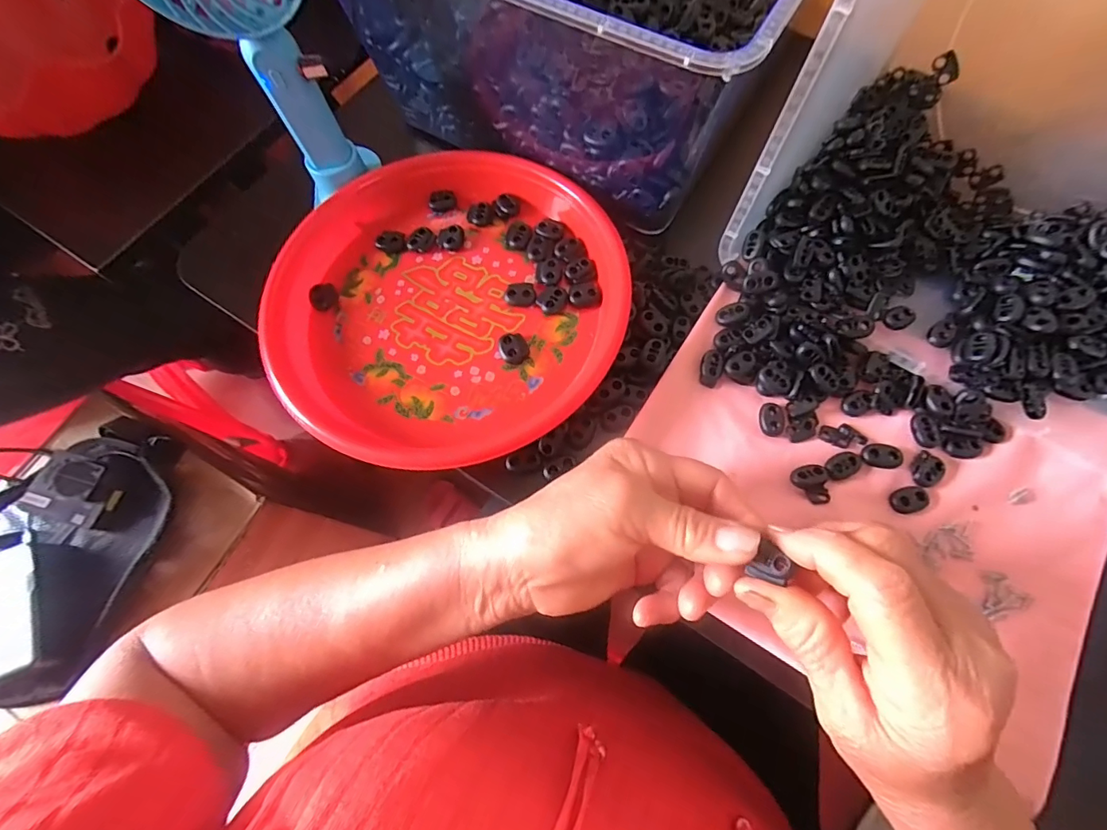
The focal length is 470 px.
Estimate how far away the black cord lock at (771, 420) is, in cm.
30.3
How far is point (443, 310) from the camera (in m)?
0.305
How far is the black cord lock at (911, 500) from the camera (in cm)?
28.2
